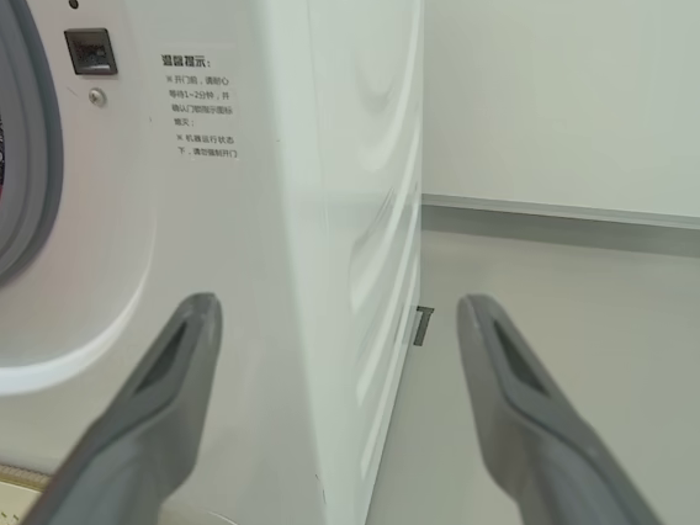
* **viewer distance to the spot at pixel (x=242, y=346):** 32.5 cm
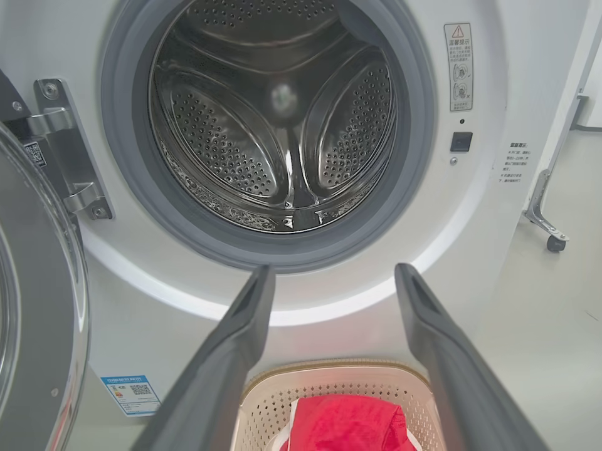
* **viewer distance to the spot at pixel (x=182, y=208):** 34.3 cm
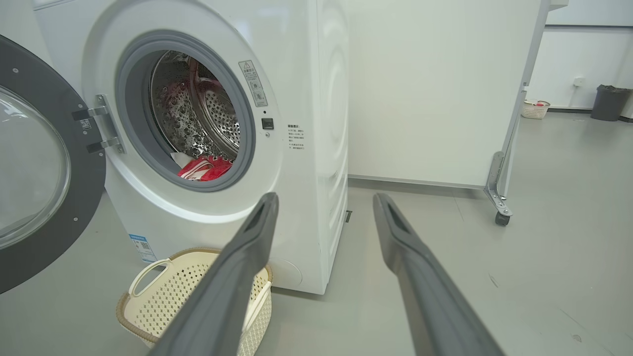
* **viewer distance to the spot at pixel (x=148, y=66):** 49.4 cm
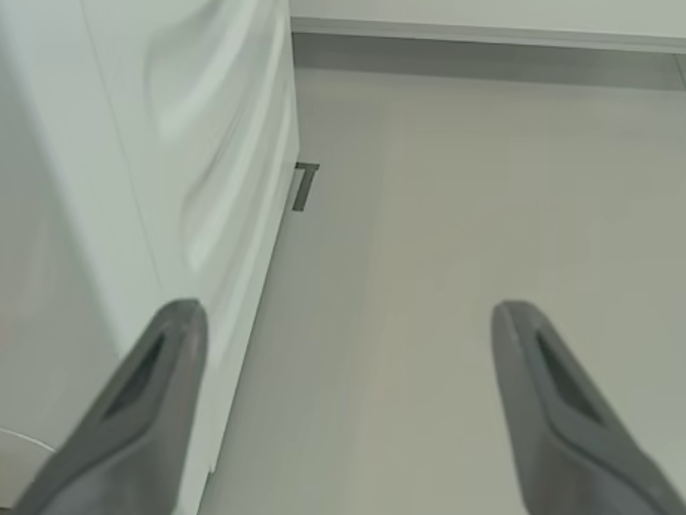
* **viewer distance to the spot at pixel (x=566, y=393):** 9.6 cm
